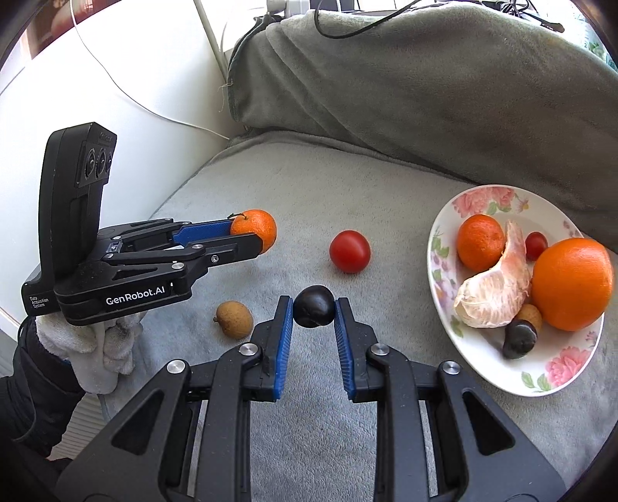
If the image is rotated 180 degrees, which side of the red tomato near (350, 253) does the orange near (481, 241) end up on: left or right?

left

If this photo were rotated 90 degrees counterclockwise, would the red tomato near (350, 253) end up above or below the orange near (481, 241)?

below

